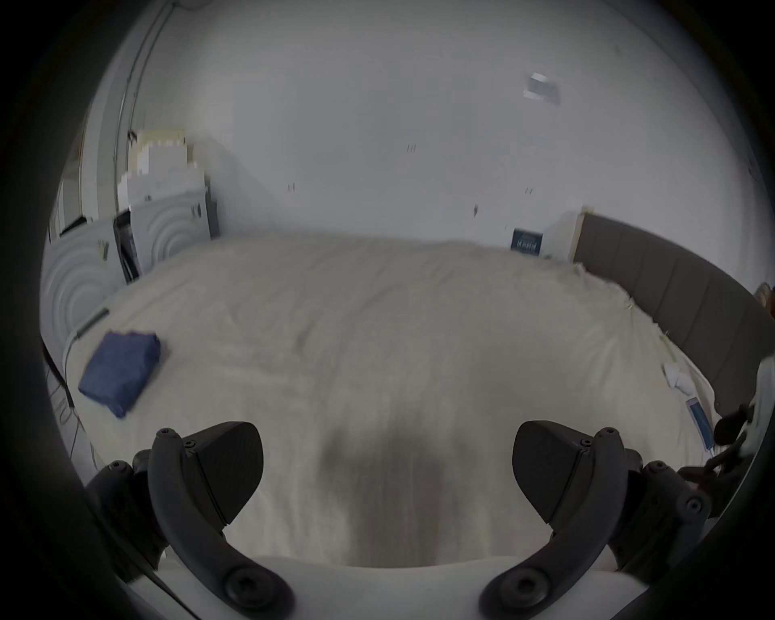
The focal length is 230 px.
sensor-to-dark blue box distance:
40.9 inches
